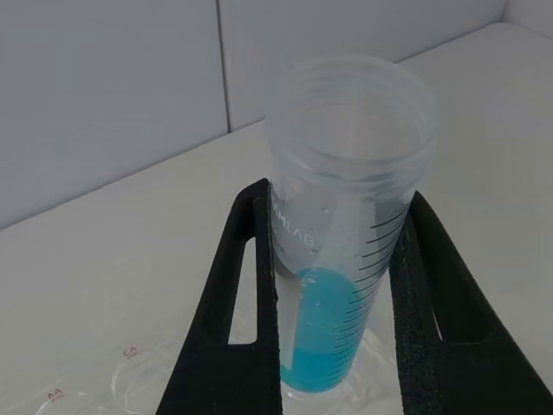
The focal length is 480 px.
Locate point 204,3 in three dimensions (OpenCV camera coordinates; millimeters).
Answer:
(-52, -148, 352)

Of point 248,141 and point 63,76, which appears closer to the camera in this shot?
point 63,76

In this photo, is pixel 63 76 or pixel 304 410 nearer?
pixel 304 410

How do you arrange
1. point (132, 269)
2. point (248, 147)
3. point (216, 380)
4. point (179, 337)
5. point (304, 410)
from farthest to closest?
point (248, 147), point (132, 269), point (179, 337), point (304, 410), point (216, 380)

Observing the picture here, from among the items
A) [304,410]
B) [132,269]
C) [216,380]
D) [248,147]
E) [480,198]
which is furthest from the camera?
[248,147]

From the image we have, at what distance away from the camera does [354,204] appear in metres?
0.097

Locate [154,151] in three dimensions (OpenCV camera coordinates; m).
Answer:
(-0.104, -0.048, 0.414)

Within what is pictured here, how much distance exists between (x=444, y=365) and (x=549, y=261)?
34.2cm

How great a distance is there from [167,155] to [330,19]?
0.189 meters

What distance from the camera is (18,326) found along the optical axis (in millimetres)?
325

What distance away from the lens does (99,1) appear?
311mm

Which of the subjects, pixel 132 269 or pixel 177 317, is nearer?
pixel 177 317

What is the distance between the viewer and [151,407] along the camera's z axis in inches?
11.31

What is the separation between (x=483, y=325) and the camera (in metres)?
0.080

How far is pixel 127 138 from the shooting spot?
39.0cm

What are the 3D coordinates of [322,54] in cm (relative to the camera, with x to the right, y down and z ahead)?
(4.4, -14.3, 45.1)

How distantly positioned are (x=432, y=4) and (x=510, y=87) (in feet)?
0.416

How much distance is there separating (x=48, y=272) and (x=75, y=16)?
179mm

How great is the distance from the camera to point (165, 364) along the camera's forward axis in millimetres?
306

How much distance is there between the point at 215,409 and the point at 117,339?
0.897 feet

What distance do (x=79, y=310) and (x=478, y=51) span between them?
0.516 metres

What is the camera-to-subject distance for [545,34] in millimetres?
575

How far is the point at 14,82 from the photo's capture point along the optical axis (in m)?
0.314
